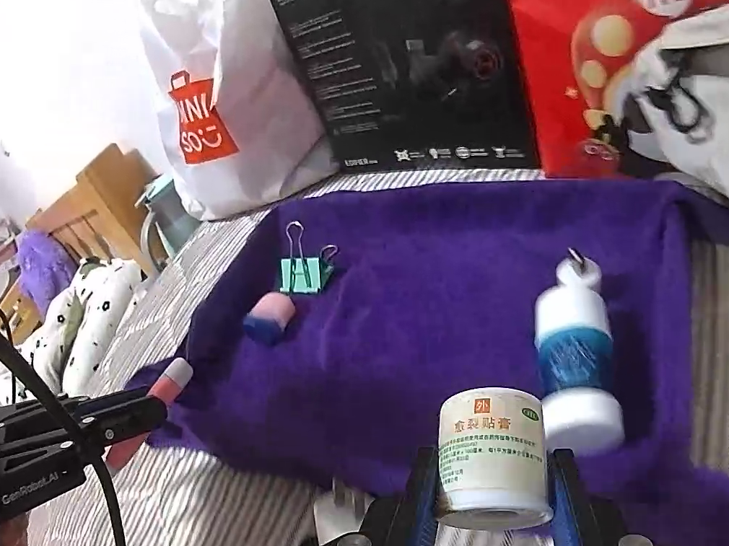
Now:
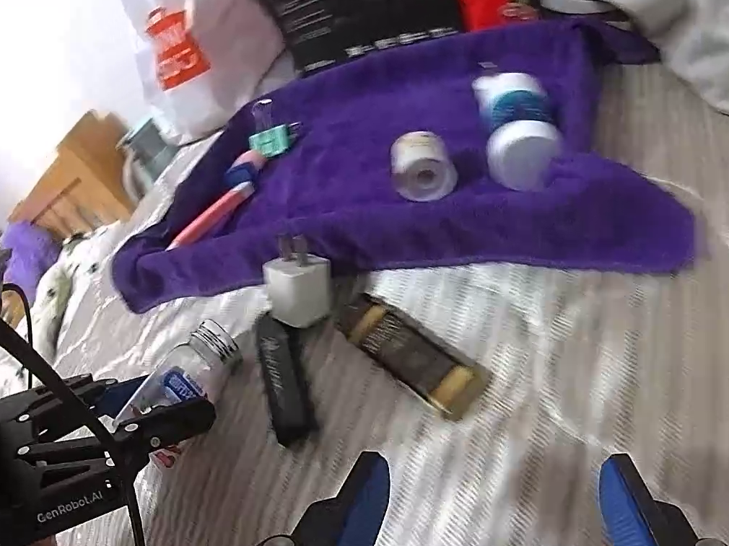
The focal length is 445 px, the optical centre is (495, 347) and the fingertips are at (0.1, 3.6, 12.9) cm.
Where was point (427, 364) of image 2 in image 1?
out of view
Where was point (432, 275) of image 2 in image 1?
[502, 542]
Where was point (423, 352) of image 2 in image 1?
out of view
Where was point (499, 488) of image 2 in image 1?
out of view
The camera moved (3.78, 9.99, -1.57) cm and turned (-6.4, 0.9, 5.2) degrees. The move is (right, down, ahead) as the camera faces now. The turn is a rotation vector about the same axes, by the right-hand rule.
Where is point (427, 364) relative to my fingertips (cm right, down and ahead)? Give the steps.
In image 1: out of view, so can't triangulate
Depth by eye ≈ 17.6 cm
Right of the camera = (x - centre x) · depth / focal length = (427 - 495) · 17.6 / 445 = -2.7 cm
Down from the camera = (y - centre y) · depth / focal length = (364 - 347) · 17.6 / 445 = 0.7 cm
From the fingertips = (right, down, depth) - fingertips = (-2.7, 0.7, 17.6) - (0.1, 3.6, 12.9) = (-2.8, -2.9, 4.7) cm
Would closing now pinch that exact spot? no
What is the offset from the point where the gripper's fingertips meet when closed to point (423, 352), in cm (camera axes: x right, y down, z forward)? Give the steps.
In image 1: out of view, so can't triangulate
Depth by eye ≈ 18.0 cm
Right of the camera = (x - centre x) · depth / focal length = (423 - 495) · 18.0 / 445 = -2.9 cm
Down from the camera = (y - centre y) · depth / focal length = (352 - 347) · 18.0 / 445 = 0.2 cm
From the fingertips = (right, down, depth) - fingertips = (-2.9, 0.2, 18.0) - (0.1, 3.6, 12.9) = (-3.0, -3.4, 5.1) cm
Would closing now pinch that exact spot? no
